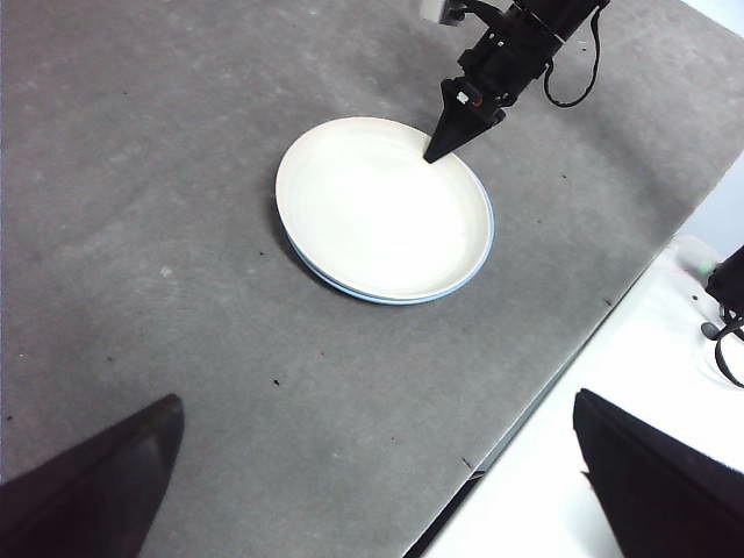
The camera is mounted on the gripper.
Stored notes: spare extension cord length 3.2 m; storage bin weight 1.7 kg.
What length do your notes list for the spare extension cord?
3.2 m
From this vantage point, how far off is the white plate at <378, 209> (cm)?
The depth is 50.9 cm.
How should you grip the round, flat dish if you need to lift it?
Gently, by its rim
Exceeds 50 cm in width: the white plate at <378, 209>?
No.
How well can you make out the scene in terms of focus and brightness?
The surface is fairly sharp and evenly lit, while the gripper tips near the camera are blurry.
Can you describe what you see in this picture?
A white plate with a blue edge sits on a dark grey speckled surface, with a black object and cable touching its rim and dark gripper fingers at the lower corners.
